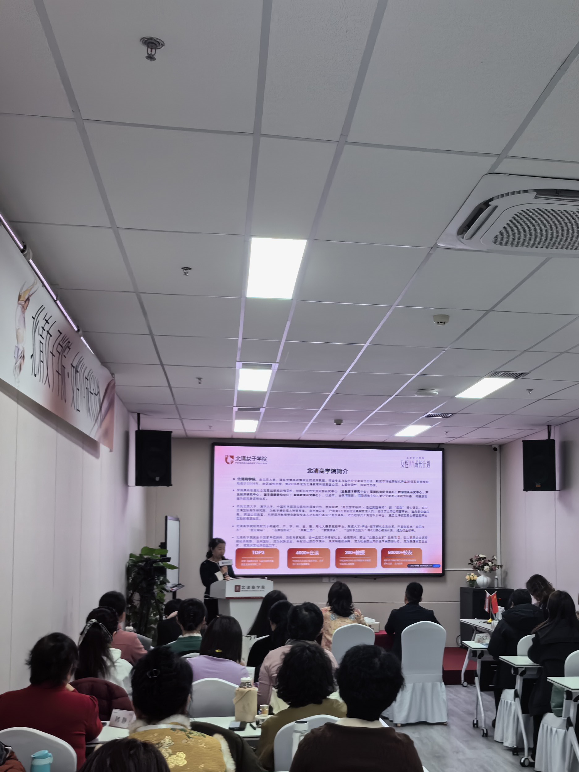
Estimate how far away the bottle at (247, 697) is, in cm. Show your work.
Edge pixels: (245, 678), (245, 722)
Physical size ≈ 21.6 cm
Apparent size = 722 - 678 = 44 px
Focal length ≈ 980 px
Distance from the camera = focal length · physical size / apparent size = 980 · 21.6 / 44 = 481.1 cm
